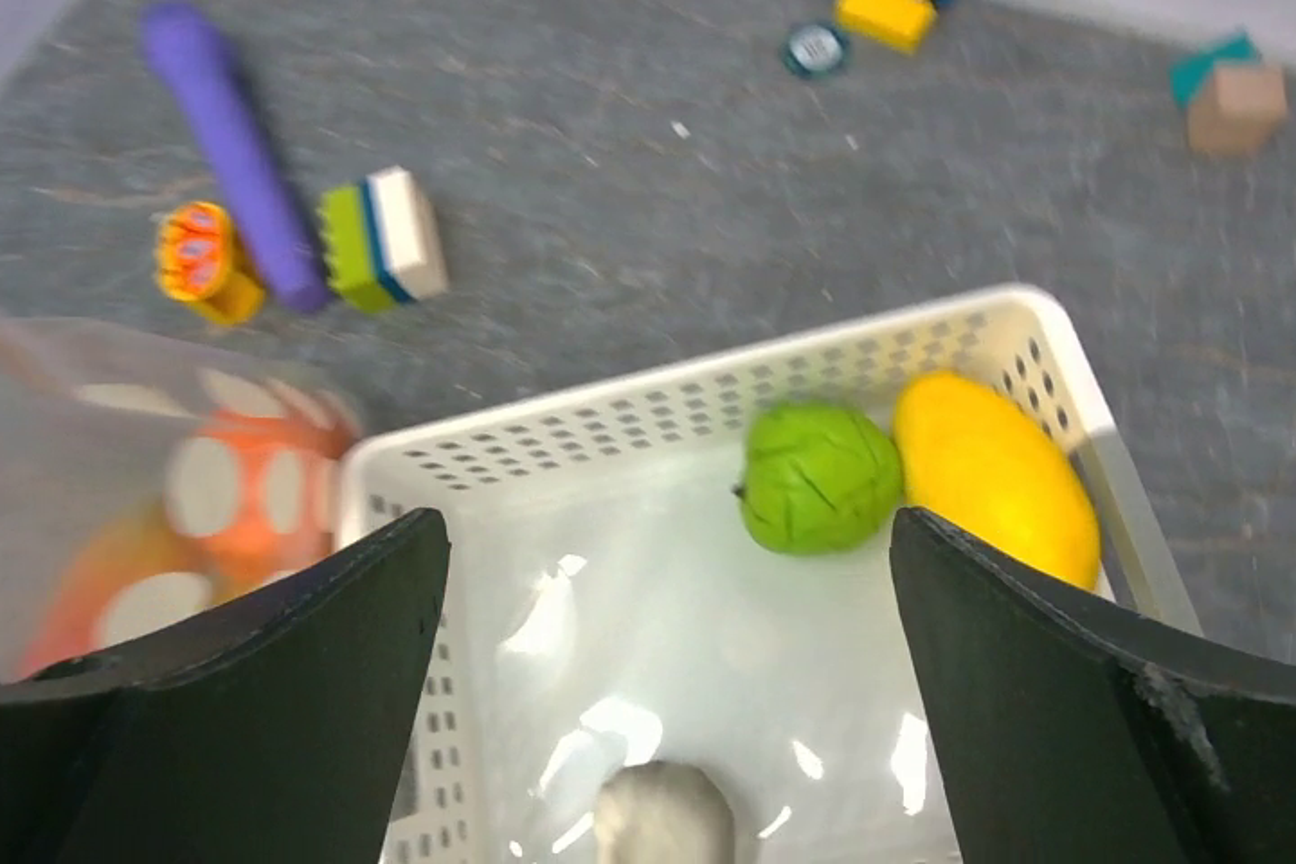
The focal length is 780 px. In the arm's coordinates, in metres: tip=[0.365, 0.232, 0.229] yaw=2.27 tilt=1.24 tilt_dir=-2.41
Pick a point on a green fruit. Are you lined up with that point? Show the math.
Green fruit: at (821, 494)
Spot straight below the gripper: (730, 635)
Error right in the picture ~ 0.041 m
Error up in the picture ~ 0.048 m
Picture right, in the arm's axes = (cos(yaw), sin(yaw)) = (cos(2.27), sin(2.27)) = (-0.644, 0.765)
Picture up, in the arm's axes = (-sin(yaw), cos(yaw)) = (-0.765, -0.644)
Move = error right * picture right + error up * picture up = 0.041 * (-0.644, 0.765) + 0.048 * (-0.765, -0.644) = (-0.063, 0.000) m
New position = tip + move = (0.365, 0.232) + (-0.063, 0.000) = (0.302, 0.232) m
Length of the move = sqrt((-0.063)**2 + 0.000**2) = 0.063 m
Lined up (within 0.02 m)? 0.063 >= 0.02, so no
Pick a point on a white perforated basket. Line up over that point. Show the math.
White perforated basket: at (539, 472)
Spot straight below the gripper: (730, 635)
Error right in the picture ~ -0.088 m
Error up in the picture ~ 0.075 m
Picture right, in the arm's axes = (cos(yaw), sin(yaw)) = (cos(2.27), sin(2.27)) = (-0.644, 0.765)
Picture up, in the arm's axes = (-sin(yaw), cos(yaw)) = (-0.765, -0.644)
Move = error right * picture right + error up * picture up = -0.088 * (-0.644, 0.765) + 0.075 * (-0.765, -0.644) = (-0.001, -0.116) m
New position = tip + move = (0.365, 0.232) + (-0.001, -0.116) = (0.364, 0.116) m
Length of the move = sqrt((-0.001)**2 + (-0.116)**2) = 0.116 m
Lined up before moving (within 0.02 m)? 0.116 >= 0.02, so no
